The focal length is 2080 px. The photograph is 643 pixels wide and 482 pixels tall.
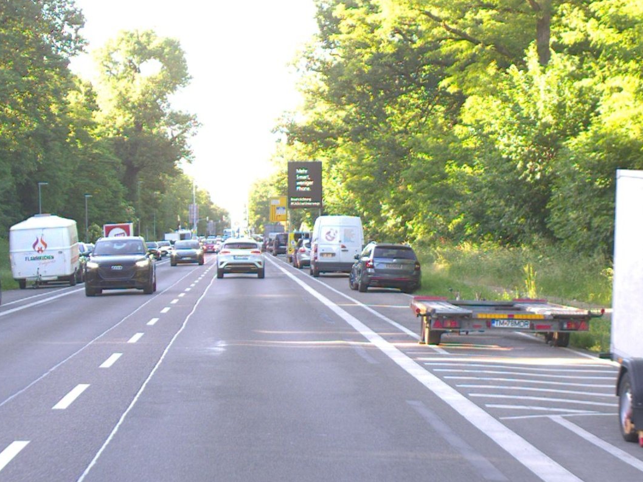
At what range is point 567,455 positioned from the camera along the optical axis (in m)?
15.2

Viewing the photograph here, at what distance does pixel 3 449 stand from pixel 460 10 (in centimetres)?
5964

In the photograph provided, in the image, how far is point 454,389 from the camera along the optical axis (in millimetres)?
21467

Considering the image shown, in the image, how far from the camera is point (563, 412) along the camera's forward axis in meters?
18.8

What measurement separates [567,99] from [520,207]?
14.7 m

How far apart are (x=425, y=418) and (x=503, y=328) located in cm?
1052

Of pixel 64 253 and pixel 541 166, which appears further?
pixel 64 253

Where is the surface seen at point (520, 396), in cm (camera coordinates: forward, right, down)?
(2042, 194, 151)

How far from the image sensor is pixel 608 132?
5580 centimetres

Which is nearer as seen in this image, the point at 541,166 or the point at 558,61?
the point at 541,166

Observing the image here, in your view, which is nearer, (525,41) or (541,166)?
(541,166)

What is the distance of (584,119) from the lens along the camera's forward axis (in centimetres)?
6561

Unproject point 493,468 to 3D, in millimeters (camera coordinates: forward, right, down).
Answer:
(14073, 1158, 1528)

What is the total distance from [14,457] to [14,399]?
215 inches

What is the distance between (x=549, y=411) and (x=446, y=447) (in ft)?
11.9

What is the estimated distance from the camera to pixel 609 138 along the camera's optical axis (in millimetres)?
54139

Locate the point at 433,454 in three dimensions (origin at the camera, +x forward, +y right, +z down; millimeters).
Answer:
(14914, 801, 1516)

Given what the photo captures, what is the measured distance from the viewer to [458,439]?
1593cm

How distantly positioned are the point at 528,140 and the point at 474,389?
44374 millimetres

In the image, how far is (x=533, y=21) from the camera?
74418 millimetres

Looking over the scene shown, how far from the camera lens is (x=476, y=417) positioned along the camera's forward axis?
59.5 ft
